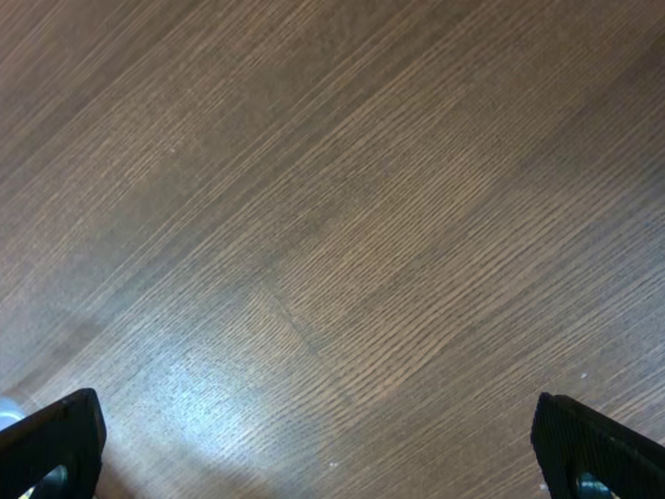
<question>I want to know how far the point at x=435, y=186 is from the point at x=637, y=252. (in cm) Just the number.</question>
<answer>11.4</answer>
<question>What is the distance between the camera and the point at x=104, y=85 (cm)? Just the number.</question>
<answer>30.2</answer>
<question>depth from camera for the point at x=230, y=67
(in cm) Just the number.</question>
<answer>28.5</answer>
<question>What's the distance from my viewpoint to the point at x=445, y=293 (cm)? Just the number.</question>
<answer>26.2</answer>
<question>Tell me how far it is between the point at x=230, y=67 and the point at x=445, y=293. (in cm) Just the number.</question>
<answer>19.4</answer>
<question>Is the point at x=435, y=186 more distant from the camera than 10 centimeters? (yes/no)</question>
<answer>Yes</answer>
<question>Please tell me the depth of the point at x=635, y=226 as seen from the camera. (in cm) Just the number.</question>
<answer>24.3</answer>
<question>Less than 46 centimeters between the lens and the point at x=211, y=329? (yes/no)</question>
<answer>Yes</answer>
